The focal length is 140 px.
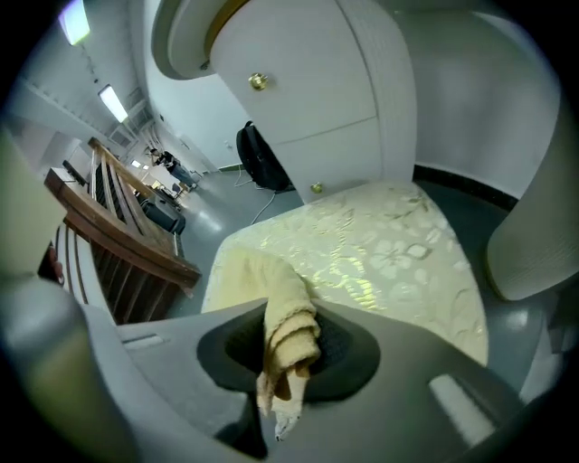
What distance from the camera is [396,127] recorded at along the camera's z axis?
169 mm

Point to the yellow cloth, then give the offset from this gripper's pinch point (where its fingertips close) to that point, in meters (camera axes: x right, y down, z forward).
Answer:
(287, 336), offset (0.006, 0.014, -0.035)

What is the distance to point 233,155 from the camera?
5.433 feet

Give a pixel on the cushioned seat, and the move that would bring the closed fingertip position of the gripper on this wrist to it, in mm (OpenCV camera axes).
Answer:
(391, 259), offset (98, -26, -4)

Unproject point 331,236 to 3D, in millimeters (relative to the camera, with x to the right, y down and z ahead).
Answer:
(46, 8, 144)

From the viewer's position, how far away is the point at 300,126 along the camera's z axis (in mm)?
195

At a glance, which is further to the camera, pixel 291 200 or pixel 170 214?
pixel 170 214

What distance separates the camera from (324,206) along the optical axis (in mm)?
175

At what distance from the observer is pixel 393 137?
0.18 meters

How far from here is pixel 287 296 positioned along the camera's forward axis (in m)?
0.09

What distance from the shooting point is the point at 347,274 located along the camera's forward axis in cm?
11.4

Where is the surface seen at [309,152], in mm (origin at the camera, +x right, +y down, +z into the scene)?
(40, -147, 238)

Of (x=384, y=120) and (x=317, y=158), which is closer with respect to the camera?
(x=384, y=120)

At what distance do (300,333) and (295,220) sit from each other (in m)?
0.14

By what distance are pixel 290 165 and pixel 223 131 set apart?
152.1 centimetres

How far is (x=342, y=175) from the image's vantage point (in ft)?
0.85

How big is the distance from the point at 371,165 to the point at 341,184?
7.5 cm

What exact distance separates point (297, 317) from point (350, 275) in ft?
0.21

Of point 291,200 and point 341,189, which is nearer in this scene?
point 341,189
